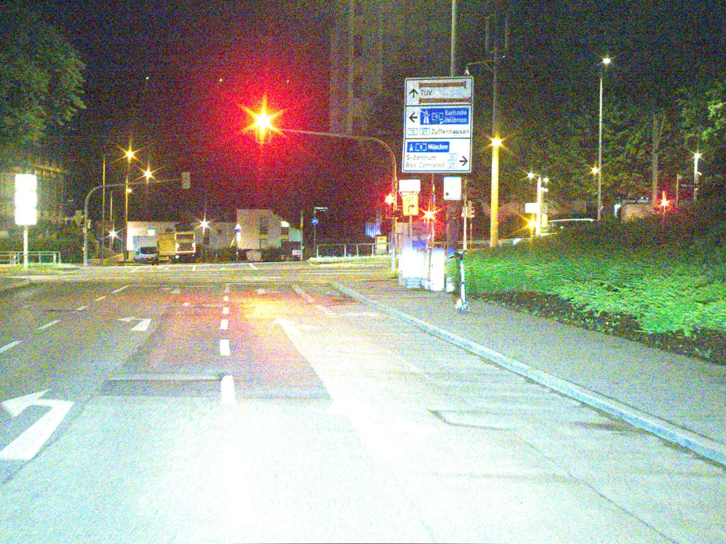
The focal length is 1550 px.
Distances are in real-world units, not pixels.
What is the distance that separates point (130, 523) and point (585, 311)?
20.5 metres

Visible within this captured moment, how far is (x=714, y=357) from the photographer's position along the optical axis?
19565 mm

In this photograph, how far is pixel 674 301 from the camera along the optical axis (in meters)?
23.2

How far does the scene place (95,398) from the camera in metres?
14.2

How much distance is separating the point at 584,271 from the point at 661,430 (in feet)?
62.4

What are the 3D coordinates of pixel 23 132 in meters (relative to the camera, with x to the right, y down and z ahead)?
(-8.40, -3.45, 38.49)

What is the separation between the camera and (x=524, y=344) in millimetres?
22043

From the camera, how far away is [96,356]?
19.0m

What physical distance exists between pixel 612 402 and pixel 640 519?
6.34 m

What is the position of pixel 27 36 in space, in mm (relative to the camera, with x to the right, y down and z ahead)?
(-8533, -5954, 39505)

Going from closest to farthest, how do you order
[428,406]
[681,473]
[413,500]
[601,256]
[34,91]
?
[413,500] < [681,473] < [428,406] < [601,256] < [34,91]

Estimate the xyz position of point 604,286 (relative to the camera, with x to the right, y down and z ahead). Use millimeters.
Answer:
(4542, 274, 29282)

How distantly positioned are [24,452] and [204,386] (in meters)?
4.90

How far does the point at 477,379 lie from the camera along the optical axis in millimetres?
17470

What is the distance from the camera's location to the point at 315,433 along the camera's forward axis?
12088 mm

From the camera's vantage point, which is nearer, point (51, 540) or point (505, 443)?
point (51, 540)

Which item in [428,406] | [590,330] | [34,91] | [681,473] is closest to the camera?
[681,473]

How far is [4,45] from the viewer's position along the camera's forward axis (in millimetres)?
38542

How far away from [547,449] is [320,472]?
2520mm

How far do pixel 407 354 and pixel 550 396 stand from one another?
4825 mm

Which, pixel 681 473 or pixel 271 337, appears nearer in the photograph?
pixel 681 473

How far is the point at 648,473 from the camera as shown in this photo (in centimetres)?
1072

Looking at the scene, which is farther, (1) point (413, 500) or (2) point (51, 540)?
(1) point (413, 500)
